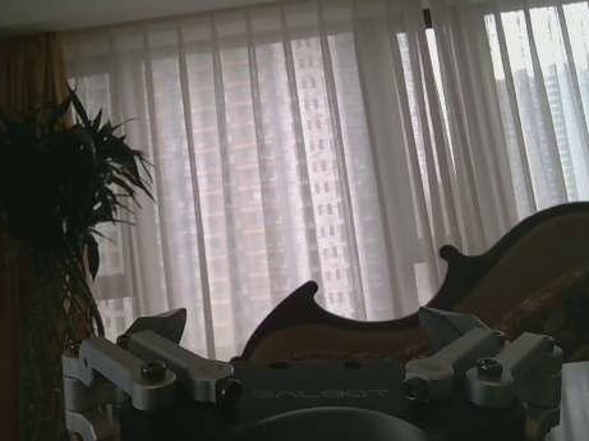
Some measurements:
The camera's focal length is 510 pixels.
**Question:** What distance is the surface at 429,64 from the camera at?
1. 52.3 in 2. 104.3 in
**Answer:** 2.

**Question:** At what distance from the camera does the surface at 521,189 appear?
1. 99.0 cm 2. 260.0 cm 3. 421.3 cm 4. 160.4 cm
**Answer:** 2.

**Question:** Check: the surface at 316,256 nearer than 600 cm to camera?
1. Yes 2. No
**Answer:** 1.

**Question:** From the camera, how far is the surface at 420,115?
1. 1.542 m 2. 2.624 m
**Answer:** 2.

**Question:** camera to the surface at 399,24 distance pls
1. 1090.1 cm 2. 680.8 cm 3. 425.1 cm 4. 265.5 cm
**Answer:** 4.

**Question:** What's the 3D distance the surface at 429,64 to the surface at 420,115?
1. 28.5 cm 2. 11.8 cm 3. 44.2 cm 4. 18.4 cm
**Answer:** 1.

